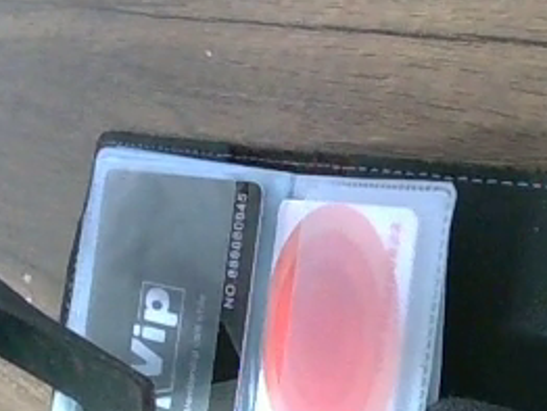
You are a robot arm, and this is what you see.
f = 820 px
Judging by depth only, is the white card near (341, 347) nearer to the viewer than point (264, 295)? True or false? true
distance camera point (381, 397) 141 mm
Can you estimate how far the white card near (341, 347) is from point (264, 295)? 34 mm
Estimate the real-world distance between point (30, 247) and point (381, 397). 165 mm
